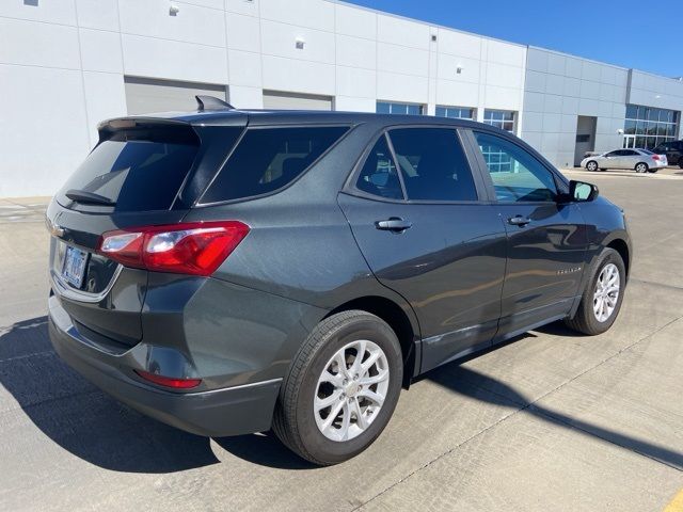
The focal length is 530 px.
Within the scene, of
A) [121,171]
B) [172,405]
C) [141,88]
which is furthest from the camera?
[141,88]

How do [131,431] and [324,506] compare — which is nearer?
[324,506]

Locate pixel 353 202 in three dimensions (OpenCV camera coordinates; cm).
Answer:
(6, -28, 279)

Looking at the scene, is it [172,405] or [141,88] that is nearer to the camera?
[172,405]

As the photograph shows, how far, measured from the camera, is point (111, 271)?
240cm

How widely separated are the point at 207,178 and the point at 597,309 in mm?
3768

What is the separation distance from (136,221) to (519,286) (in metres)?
2.61

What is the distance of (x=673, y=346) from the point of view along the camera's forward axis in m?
4.52

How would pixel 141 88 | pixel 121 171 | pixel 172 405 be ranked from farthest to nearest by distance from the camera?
1. pixel 141 88
2. pixel 121 171
3. pixel 172 405

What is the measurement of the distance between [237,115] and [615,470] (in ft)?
8.77

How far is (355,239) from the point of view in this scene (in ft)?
8.93

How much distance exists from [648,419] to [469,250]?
153 cm

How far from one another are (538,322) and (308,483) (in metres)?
2.28

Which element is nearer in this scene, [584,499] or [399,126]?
[584,499]

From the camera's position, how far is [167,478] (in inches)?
107

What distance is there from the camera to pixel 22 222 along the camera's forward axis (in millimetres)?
10719

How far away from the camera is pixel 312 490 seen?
2643 millimetres

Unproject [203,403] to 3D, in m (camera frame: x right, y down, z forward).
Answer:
(-0.60, 0.64, 2.31)

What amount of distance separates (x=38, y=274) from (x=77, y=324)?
204 inches

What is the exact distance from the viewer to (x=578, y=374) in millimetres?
3939

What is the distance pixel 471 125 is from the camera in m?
3.67

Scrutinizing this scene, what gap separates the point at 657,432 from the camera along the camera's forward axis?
3162mm

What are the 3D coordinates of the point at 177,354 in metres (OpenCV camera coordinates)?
(-0.69, 0.42, 2.25)
